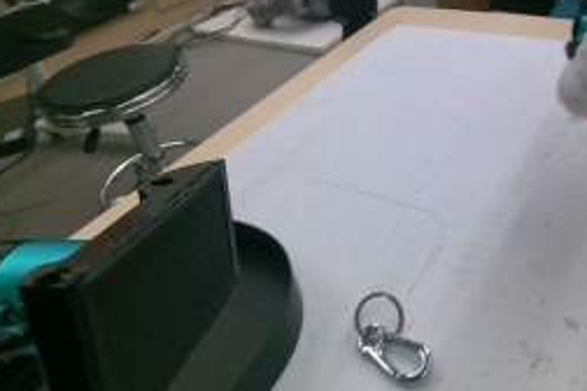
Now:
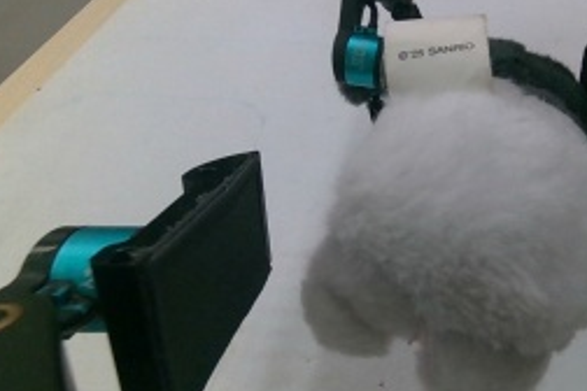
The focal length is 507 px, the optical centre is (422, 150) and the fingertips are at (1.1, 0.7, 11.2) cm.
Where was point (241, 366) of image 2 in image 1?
[436, 272]
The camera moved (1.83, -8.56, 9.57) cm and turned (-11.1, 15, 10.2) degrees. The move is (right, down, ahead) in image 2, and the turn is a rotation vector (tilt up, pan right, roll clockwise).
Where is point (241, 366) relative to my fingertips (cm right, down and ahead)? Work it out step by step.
In image 1: (436, 272)
Lens distortion: small
Corrected for the turn = (436, 272) rotated by (11.1, -15, -10.2) degrees = (316, 181)
Shift in y = 181 - 366 = -185 px
Pixels from centre = 181 - 150 = 31 px
Depth = (focal length * move down - pixels from centre * move ahead) / shift = (507 * (-8.56) - 31 * 9.57) / (-185) = (-4339.92 - 296.67) / (-185) = -4636.59 / (-185) = 25.1 cm
Right of the camera ~ -9.1 cm
Down from the camera ~ 10.8 cm
From the fingertips = (right, down, depth) - fingertips = (-9.1, 10.8, 25.1) - (1.1, 0.7, 11.2) = (-10.2, 10.1, 13.9) cm
Is that point where the fingertips would close? no
